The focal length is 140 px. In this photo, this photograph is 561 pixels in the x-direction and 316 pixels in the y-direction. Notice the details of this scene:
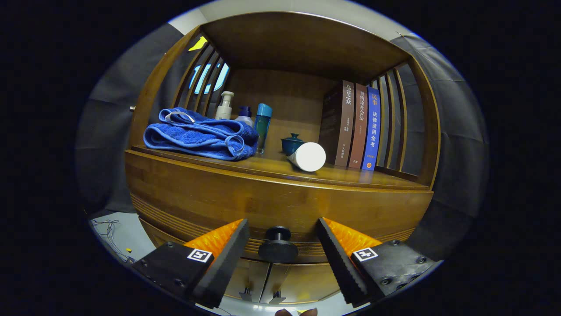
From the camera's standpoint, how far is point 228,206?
5.27 inches

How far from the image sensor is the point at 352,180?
16.0 centimetres

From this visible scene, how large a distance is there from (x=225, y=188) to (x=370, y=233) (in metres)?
0.19

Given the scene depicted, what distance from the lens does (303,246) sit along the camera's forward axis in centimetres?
13.8

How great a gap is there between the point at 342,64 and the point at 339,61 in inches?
0.79

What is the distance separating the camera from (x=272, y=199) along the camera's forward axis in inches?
5.25

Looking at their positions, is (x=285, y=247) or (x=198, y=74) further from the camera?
(x=198, y=74)

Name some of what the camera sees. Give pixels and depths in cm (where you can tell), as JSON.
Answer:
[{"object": "wooden countertop", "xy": [350, 175]}, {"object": "pump bottle", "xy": [224, 105], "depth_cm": 34.3}, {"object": "small teal lidded pot", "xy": [291, 143], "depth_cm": 37.3}, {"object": "folded blue towel", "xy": [201, 136], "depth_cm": 16.5}, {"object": "teal bottle", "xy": [263, 125], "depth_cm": 34.6}]

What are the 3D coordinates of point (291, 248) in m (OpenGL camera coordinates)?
(0.007, -0.085, -0.105)

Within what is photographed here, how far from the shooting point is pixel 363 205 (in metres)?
0.14

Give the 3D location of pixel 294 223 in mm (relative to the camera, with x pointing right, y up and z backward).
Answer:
(11, -71, -137)

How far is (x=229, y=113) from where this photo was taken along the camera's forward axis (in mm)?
352

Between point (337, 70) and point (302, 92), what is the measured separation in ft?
0.56

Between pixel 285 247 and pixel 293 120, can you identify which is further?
pixel 293 120

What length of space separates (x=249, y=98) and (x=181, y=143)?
393 mm

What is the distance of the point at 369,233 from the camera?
14.4cm

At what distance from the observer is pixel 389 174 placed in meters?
0.28

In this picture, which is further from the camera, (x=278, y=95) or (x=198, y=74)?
(x=278, y=95)
